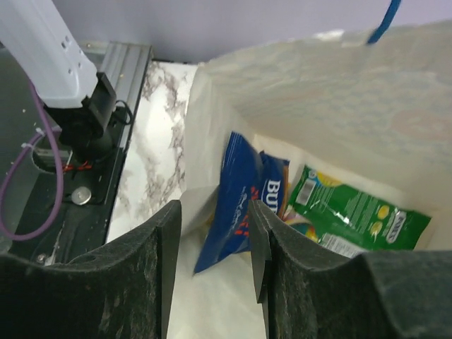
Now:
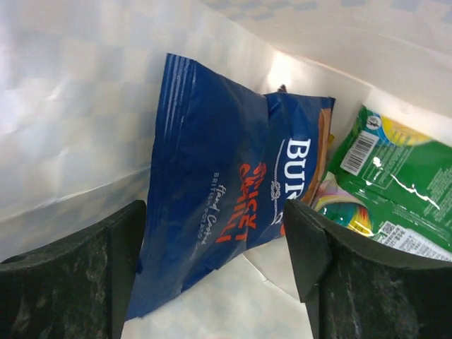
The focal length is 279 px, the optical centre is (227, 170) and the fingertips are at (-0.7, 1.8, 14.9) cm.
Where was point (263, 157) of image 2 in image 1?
[258, 186]
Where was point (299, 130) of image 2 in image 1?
[273, 175]
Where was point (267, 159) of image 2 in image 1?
[259, 189]
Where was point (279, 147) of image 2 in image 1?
[264, 184]
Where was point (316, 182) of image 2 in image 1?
[282, 210]
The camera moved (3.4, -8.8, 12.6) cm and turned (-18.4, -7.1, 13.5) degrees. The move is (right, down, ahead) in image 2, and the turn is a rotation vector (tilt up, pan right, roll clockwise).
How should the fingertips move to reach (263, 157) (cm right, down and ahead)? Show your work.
Same point in image 1: (258, 186)
Lens distortion: small
With the camera's turn undone = (258, 186) rotated by (18.4, 7.1, -13.5) degrees = (288, 82)
Disparity in y = 82 − 157 = -75 px
Pixels from centre = 82 − 170 = -88 px
Depth = (focal length × move down − pixels from centre × move ahead) ÷ disparity = (279 × (-8.8) − (-88) × 12.6) ÷ (-75) = (-2455.2 − (-1108.8)) ÷ (-75) = -1346.4 ÷ (-75) = 18.0 cm
Right of the camera = (x − centre x) × depth ÷ focal length = (263 − 227) × 18.0 ÷ 279 = 2.3 cm
Down from the camera = (y − centre y) × depth ÷ focal length = (157 − 170) × 18.0 ÷ 279 = -0.8 cm
Offset = (right, down, depth) − fingertips = (2.3, -0.8, 18.0) − (-0.7, 1.8, 14.9) = (3.0, -2.6, 3.1) cm
If I closed now, would that point be between the fingertips? no
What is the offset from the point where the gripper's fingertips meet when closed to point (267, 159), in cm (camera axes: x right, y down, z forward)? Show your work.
Same point in image 1: (259, 189)
Lens distortion: small
With the camera's turn undone = (259, 189) rotated by (18.4, 7.1, -13.5) degrees = (289, 85)
Disparity in y = 85 − 159 = -74 px
Pixels from centre = 85 − 170 = -85 px
Depth = (focal length × move down − pixels from centre × move ahead) ÷ disparity = (279 × (-8.8) − (-85) × 12.6) ÷ (-74) = (-2455.2 − (-1071)) ÷ (-74) = -1384.2 ÷ (-74) = 18.7 cm
Right of the camera = (x − centre x) × depth ÷ focal length = (267 − 227) × 18.7 ÷ 279 = 2.7 cm
Down from the camera = (y − centre y) × depth ÷ focal length = (159 − 170) × 18.7 ÷ 279 = -0.7 cm
Offset = (right, down, depth) − fingertips = (2.7, -0.7, 18.7) − (-0.7, 1.8, 14.9) = (3.4, -2.5, 3.8) cm
If I closed now, would that point be between the fingertips? no
